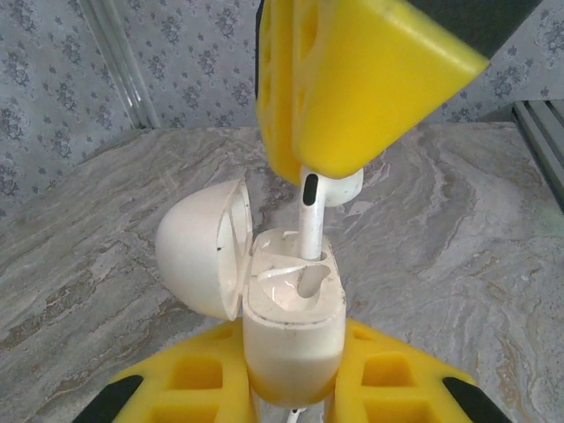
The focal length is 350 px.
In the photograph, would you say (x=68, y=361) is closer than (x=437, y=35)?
No

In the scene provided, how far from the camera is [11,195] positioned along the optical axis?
0.53 meters

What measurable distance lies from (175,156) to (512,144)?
0.50 metres

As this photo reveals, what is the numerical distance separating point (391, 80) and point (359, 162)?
1.9cm

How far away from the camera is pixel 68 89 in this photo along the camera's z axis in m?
0.61

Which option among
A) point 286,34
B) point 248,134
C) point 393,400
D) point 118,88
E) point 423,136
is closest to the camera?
point 393,400

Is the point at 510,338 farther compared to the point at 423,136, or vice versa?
the point at 423,136

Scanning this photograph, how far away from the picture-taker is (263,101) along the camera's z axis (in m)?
0.11

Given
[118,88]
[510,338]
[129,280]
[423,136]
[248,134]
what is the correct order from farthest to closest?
[118,88], [248,134], [423,136], [129,280], [510,338]

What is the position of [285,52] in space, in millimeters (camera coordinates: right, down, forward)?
(0, -42, 91)

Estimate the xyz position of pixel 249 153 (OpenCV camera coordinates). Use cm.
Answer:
(-5.7, -9.2, 54.6)

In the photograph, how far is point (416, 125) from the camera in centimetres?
54.1

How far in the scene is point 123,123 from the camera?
0.74m

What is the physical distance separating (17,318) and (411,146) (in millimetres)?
511

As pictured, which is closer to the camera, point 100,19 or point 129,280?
point 129,280

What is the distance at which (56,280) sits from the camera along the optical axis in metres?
0.37

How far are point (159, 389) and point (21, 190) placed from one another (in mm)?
632

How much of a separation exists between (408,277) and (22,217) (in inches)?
20.66

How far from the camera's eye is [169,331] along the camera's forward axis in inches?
11.81

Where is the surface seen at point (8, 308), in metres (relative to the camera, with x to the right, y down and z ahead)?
(-0.285, 0.099, 0.350)

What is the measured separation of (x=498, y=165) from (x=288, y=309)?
45.2 cm

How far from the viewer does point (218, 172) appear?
51.3cm

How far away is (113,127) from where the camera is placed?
717mm
